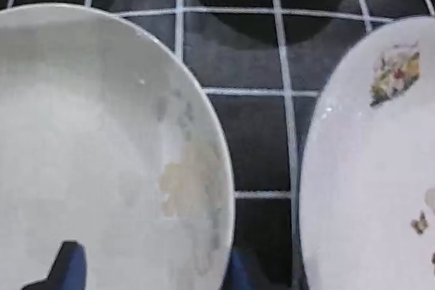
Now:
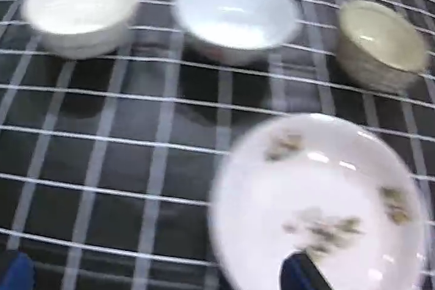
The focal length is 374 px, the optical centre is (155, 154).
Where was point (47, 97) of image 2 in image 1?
out of view
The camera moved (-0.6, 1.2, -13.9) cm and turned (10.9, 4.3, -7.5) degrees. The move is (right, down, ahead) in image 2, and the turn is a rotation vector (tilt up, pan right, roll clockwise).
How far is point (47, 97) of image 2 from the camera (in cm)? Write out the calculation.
Same point in image 1: out of view, so can't triangulate
Depth ≈ 33.8 cm
